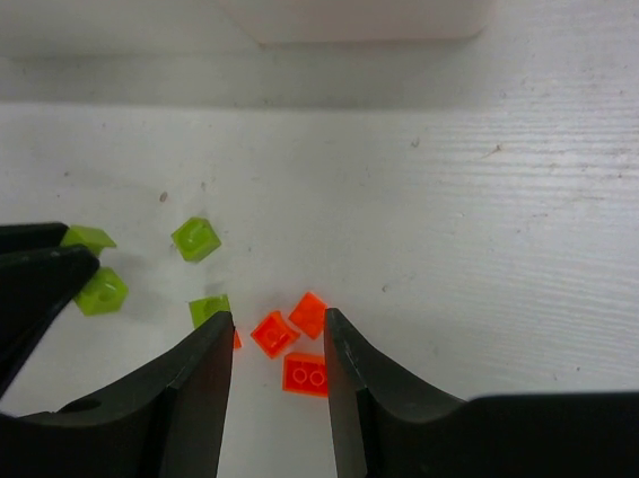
left or right of the gripper, the green lego at (197,240)? Answer in JSON.
Answer: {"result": "left"}
my fingertips and the small orange lego at (307,317): how far apart in metres? Answer in JSON.
Answer: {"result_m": 0.056}
After going 0.04 m forward, am I still short of the green lego at (197,240)? Answer in JSON.
Answer: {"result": true}
